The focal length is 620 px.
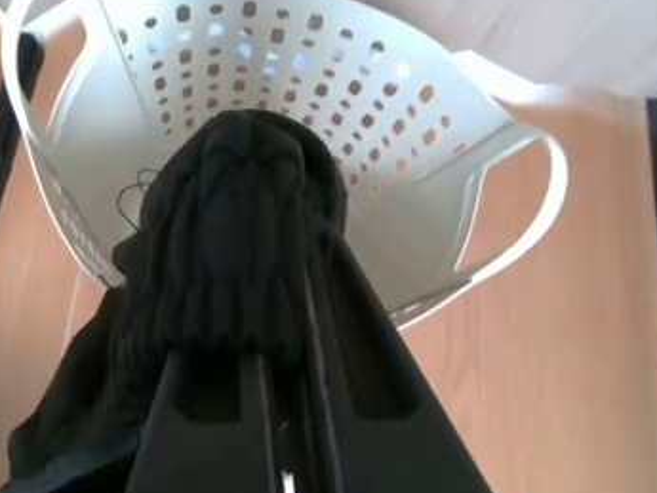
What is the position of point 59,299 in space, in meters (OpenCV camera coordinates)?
(-0.350, 0.069, 0.771)

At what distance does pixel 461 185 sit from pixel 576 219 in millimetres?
386

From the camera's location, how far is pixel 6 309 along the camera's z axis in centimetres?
75.1

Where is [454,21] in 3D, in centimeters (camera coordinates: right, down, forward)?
(16.8, -31.0, 90.5)

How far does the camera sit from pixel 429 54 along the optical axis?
65.0 cm

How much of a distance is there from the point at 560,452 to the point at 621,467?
0.079 m

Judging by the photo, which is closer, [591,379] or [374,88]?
[374,88]

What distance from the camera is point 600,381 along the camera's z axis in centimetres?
89.4

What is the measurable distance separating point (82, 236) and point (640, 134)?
0.888 metres

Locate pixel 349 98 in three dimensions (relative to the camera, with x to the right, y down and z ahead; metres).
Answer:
(0.021, -0.174, 0.747)

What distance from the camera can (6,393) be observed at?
0.717m

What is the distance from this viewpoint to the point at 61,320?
30.05 inches

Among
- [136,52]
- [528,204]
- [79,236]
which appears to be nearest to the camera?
[79,236]

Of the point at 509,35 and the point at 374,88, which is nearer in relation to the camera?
the point at 374,88

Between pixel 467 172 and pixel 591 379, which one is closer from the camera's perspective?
pixel 467 172

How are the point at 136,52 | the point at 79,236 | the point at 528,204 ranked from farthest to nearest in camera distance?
the point at 528,204
the point at 136,52
the point at 79,236

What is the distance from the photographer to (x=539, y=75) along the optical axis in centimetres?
101.0

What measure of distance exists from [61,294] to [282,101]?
37.7 centimetres

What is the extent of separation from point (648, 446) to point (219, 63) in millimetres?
728

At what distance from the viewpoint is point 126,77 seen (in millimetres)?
646

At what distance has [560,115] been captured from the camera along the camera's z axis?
3.429ft

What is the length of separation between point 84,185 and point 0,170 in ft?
0.896

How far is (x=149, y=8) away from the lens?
1.956 feet
